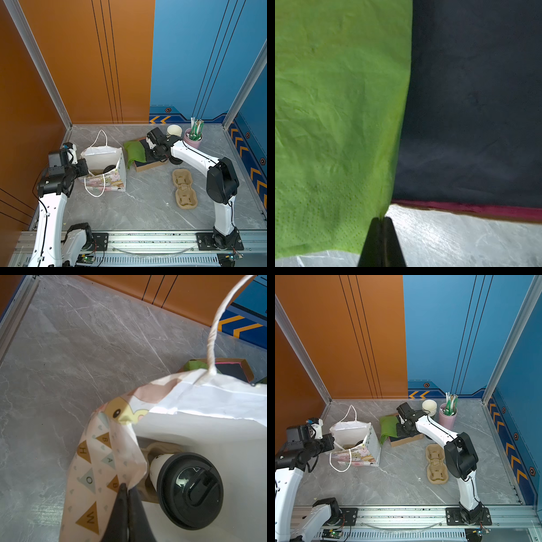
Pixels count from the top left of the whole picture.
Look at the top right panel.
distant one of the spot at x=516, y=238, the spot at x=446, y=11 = spot at x=516, y=238
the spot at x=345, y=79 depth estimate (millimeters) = 123
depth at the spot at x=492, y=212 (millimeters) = 147
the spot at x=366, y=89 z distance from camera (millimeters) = 129
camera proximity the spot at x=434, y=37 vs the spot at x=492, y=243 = spot at x=434, y=37
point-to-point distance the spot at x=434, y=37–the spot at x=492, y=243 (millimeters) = 184
